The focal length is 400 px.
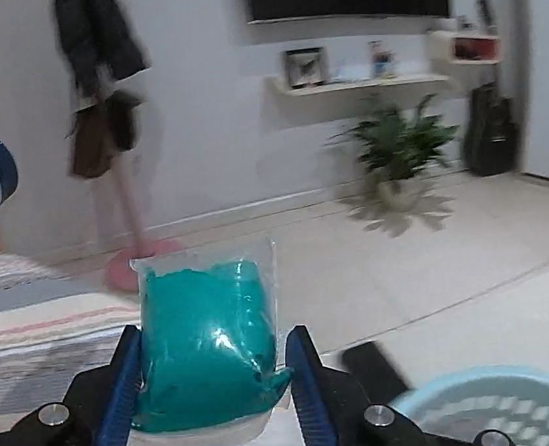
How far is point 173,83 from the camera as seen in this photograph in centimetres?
158.3

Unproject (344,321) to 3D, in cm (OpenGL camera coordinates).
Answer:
(23.8, -32.3, -129.8)

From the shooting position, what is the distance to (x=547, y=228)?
64.58 inches

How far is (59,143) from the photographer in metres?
1.529

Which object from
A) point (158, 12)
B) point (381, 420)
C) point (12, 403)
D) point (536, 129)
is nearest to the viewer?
point (381, 420)

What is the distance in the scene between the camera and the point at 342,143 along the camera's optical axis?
1.936m

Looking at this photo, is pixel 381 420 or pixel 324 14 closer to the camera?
pixel 381 420

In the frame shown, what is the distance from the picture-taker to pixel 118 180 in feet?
4.742

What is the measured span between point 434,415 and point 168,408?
313mm

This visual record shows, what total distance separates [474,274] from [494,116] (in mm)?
1133

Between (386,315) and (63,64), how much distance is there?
1.560 metres

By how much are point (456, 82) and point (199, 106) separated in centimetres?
139.8

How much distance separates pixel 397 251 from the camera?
1.612m

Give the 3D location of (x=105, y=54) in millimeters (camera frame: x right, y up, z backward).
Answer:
(-506, 535, -1098)

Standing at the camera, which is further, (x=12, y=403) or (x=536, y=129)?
(x=536, y=129)

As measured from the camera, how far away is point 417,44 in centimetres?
182.7

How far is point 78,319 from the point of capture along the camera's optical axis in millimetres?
301
